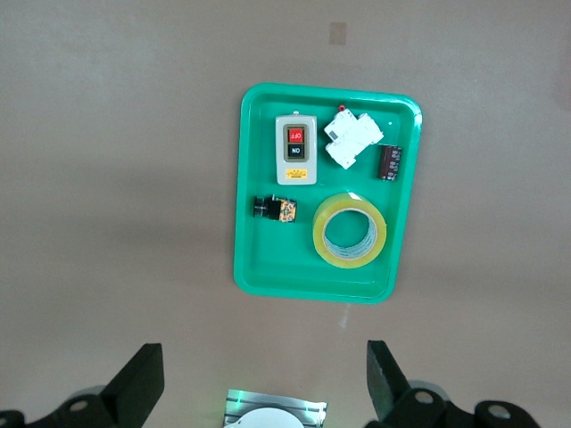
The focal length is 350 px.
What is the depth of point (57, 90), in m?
0.521
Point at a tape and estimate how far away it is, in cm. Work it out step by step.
Location: (355, 256)
Opposite edges: (349, 193), (349, 267)
Size in pixels = 267 − 193 = 74 px
True size ≈ 11.5 cm
Depth = focal length × true size ÷ size in pixels = 350 × 11.5 ÷ 74 = 54.4 cm
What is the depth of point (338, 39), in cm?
49.6
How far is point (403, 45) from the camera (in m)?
0.496
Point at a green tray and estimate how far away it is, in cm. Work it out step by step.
Location: (278, 263)
Opposite edges: (315, 299), (333, 88)
Size in pixels = √((333 − 315)² + (299 − 88)²) = 212 px
True size ≈ 33.3 cm
Depth = focal length × true size ÷ size in pixels = 350 × 33.3 ÷ 212 = 55.0 cm
